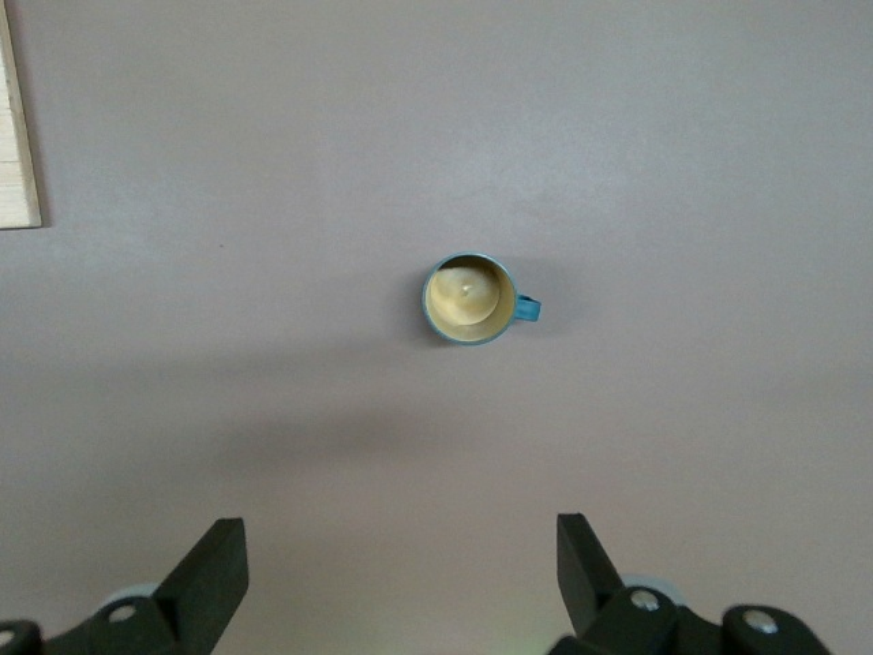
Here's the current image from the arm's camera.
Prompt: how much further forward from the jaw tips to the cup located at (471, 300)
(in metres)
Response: 0.399m

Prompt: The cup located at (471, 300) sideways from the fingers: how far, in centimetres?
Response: Right 4.8cm

